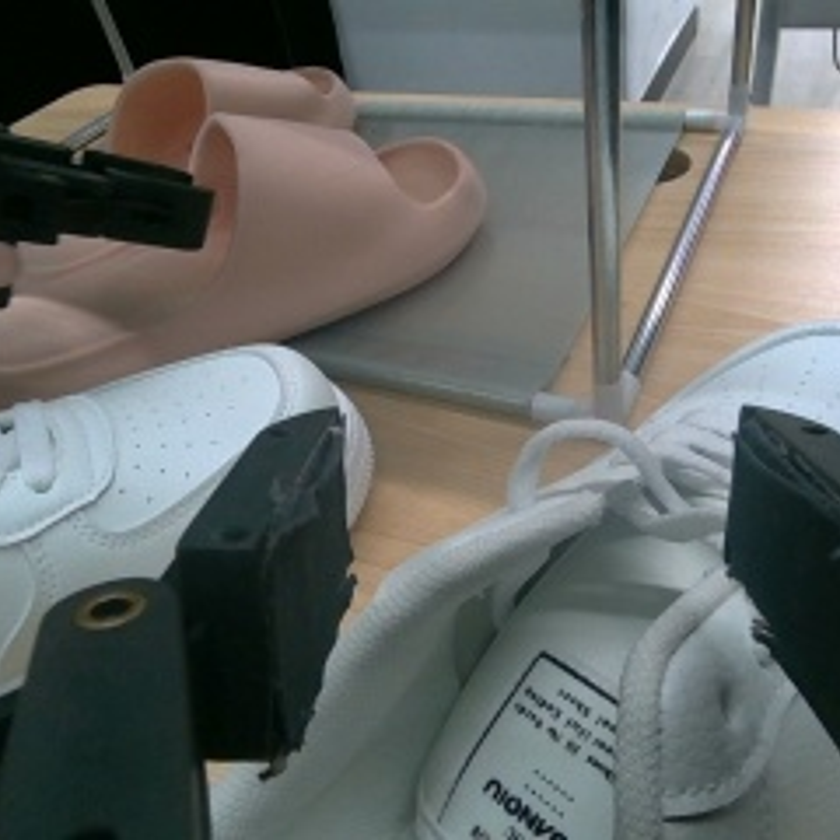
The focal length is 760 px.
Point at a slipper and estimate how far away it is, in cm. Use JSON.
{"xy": [180, 89], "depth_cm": 43.7}
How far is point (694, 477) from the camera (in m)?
0.16
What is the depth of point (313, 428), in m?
0.10
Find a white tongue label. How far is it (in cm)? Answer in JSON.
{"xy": [533, 782], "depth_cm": 14.3}
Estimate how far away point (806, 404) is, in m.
0.20
